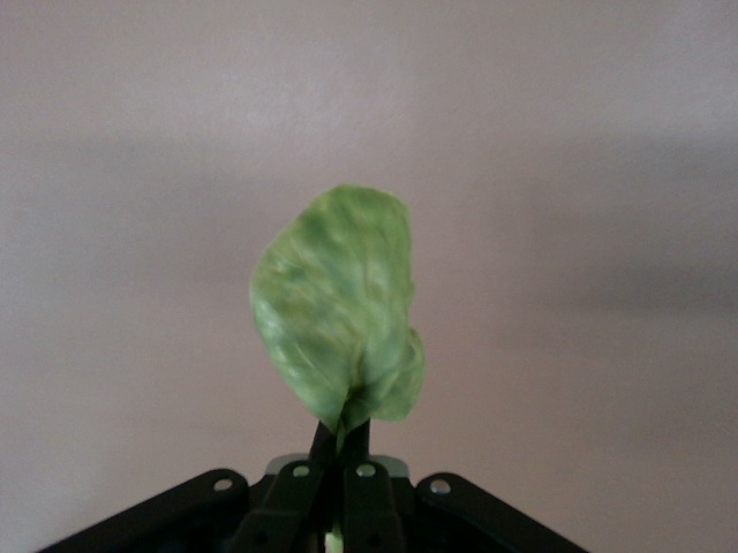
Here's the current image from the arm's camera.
Measured in 3D, the distance from point (393,282) to the green lettuce leaf near (340,304) is 1.6 centimeters.
Between point (567,411) and point (399,354), the one that comes first in depth is point (399,354).
Checking the green lettuce leaf near (340,304) against point (263,536), the one with less depth is point (263,536).
From where the picture was taken, point (51,76) is about 41.9 centimeters away.
Between point (393,282) and point (444,25), the one that lies farther from the camera is point (444,25).
Looking through the camera, point (317,290) is about 12.4 centimeters away.
The distance of point (567,411) from point (51,76) is about 58.6 centimeters.
